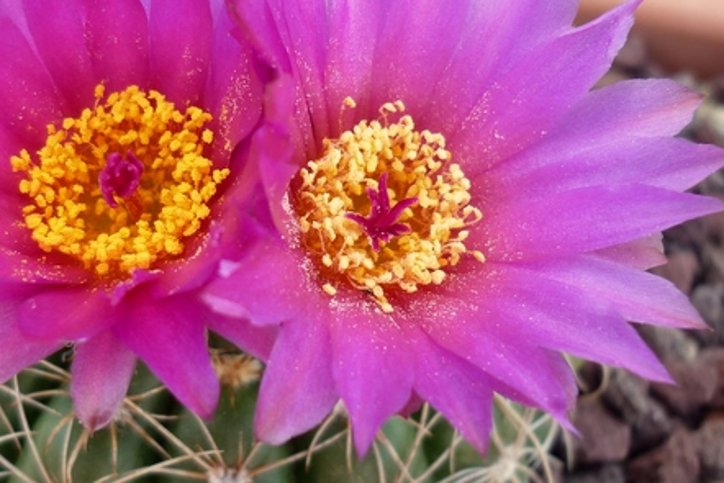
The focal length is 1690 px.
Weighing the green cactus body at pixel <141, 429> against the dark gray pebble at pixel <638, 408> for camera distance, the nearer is the green cactus body.
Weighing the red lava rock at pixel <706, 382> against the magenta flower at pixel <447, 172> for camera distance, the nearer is the magenta flower.
